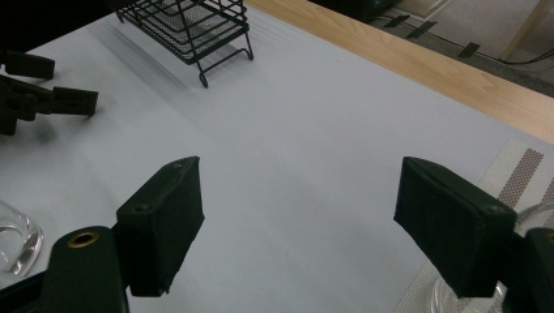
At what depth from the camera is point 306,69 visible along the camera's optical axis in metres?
0.301

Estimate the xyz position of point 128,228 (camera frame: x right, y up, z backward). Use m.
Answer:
(-0.034, -0.017, -0.065)

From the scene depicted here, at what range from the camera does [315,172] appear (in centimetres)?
22.8

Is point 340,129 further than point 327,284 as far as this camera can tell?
Yes

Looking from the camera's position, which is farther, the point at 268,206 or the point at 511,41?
the point at 511,41

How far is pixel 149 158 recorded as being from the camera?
0.249 meters

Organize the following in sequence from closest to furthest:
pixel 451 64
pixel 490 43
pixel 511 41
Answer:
1. pixel 451 64
2. pixel 511 41
3. pixel 490 43

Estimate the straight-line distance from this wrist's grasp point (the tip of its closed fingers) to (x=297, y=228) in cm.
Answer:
10.1

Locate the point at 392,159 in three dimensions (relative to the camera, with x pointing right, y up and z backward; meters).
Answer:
(0.095, -0.002, -0.230)

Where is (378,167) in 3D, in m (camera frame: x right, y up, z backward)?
(0.082, -0.008, -0.226)

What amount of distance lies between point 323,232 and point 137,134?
19.1cm

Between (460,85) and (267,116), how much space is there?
0.211 meters

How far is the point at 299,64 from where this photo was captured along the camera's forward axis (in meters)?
0.306

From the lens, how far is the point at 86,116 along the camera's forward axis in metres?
0.285

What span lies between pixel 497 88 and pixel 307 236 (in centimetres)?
26.3

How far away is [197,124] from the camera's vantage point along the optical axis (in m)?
0.267

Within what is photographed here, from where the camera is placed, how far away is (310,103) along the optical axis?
272 millimetres

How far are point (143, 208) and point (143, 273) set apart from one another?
1.6cm

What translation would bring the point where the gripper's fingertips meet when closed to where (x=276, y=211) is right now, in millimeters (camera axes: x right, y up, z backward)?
(-9, -33, -100)

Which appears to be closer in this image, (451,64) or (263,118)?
(263,118)

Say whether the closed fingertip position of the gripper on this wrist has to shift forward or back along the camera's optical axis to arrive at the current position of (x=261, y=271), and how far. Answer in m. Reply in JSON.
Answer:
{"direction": "forward", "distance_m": 0.076}

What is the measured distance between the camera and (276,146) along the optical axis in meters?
0.246

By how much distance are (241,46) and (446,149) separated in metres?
0.238

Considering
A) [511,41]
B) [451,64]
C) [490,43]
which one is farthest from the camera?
[490,43]

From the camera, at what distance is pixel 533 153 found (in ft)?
0.726

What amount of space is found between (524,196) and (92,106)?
0.371 meters

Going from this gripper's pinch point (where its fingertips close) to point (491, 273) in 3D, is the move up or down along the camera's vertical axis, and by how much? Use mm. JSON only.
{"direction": "down", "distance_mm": 19}
